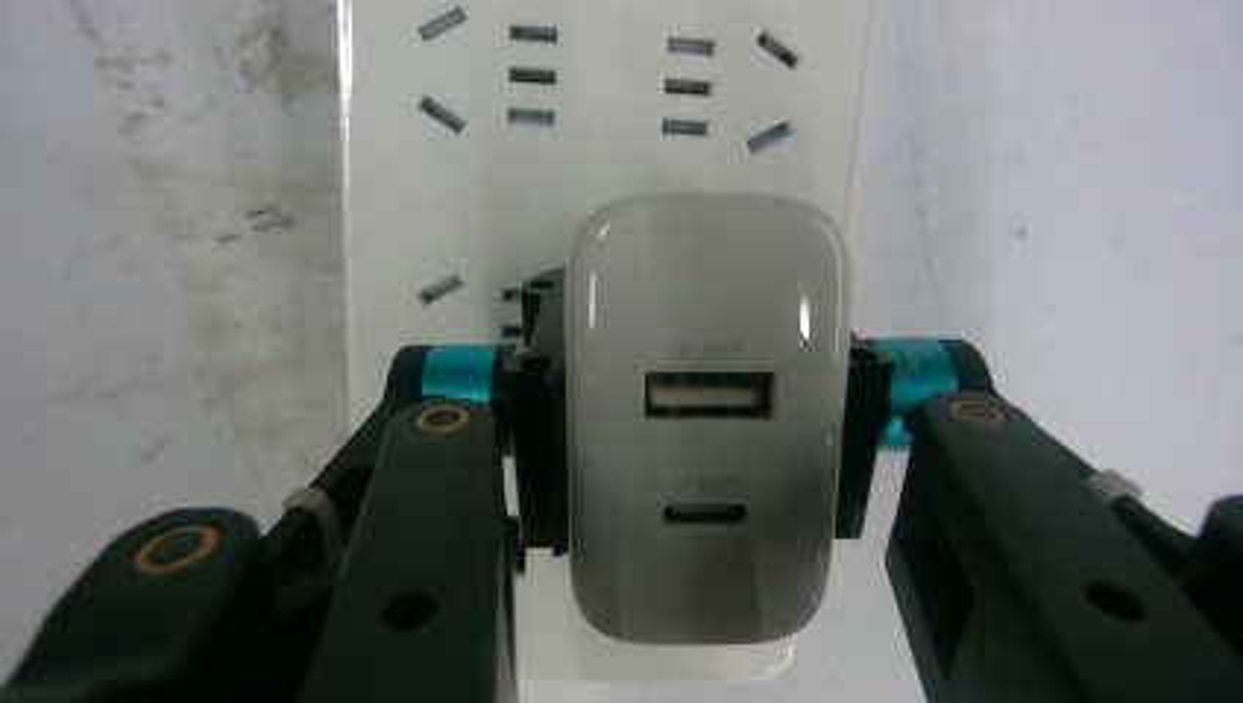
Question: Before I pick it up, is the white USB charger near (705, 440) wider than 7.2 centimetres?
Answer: No.

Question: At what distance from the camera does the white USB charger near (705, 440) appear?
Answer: ~84 millimetres.

